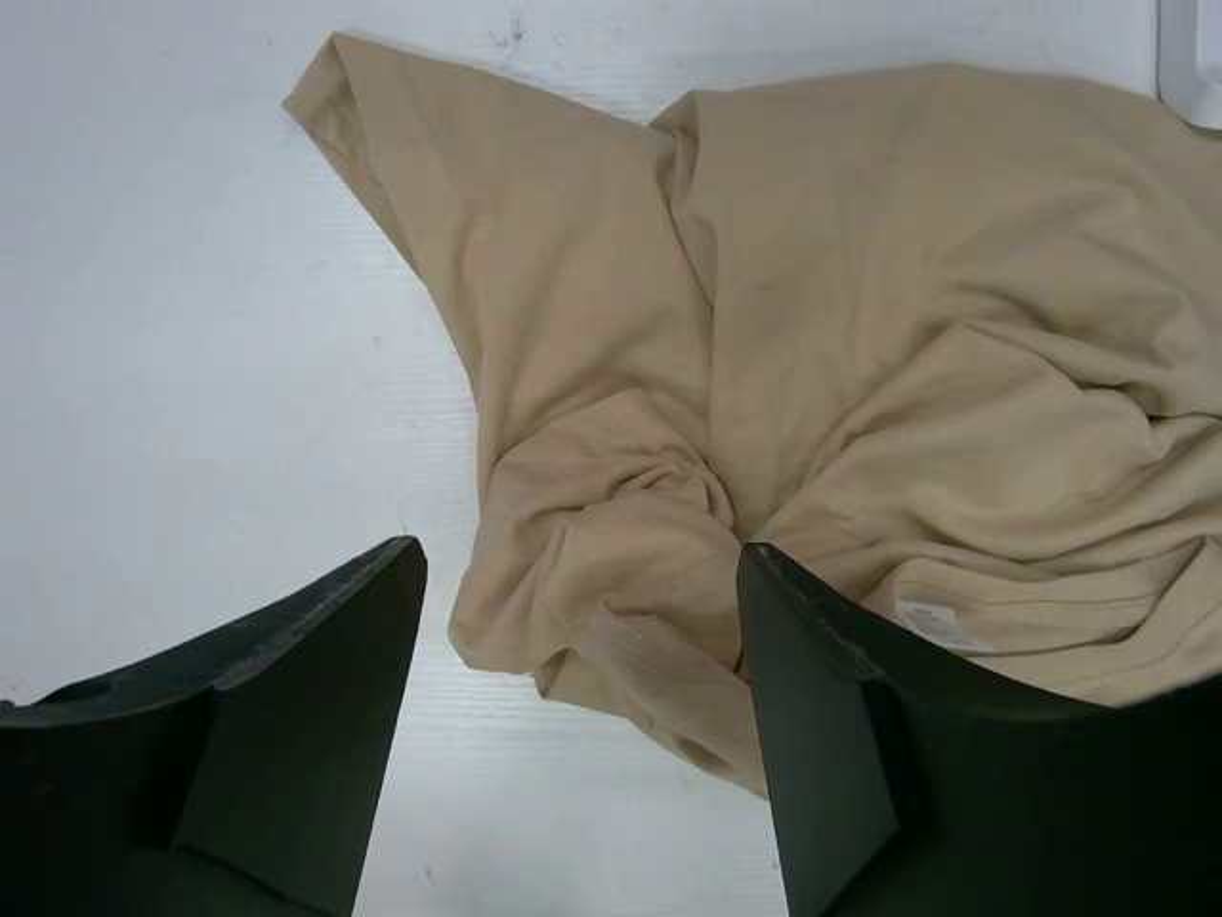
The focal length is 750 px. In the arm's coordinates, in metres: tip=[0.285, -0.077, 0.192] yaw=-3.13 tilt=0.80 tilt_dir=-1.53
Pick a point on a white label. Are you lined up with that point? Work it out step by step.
White label: at (936, 621)
Spot straight below the gripper: (599, 483)
Offset right in the picture ≈ 0.132 m
Offset up in the picture ≈ -0.055 m
Picture right, in the arm's axes = (cos(yaw), sin(yaw)) = (cos(-3.13), sin(-3.13)) = (-1.000, -0.012)
Picture up, in the arm's axes = (-sin(yaw), cos(yaw)) = (0.012, -1.000)
Move = offset right · picture right + offset up · picture up = 0.132 · (-1.000, -0.012) + (-0.055) · (0.012, -1.000) = (-0.133, 0.053) m
Goal = tip + move = (0.285, -0.077) + (-0.133, 0.053) = (0.152, -0.024) m
Length of the move = √((-0.133)² + 0.053²) = 0.143 m
Lined up (within 0.02 m)? 0.143 ≥ 0.02, so no
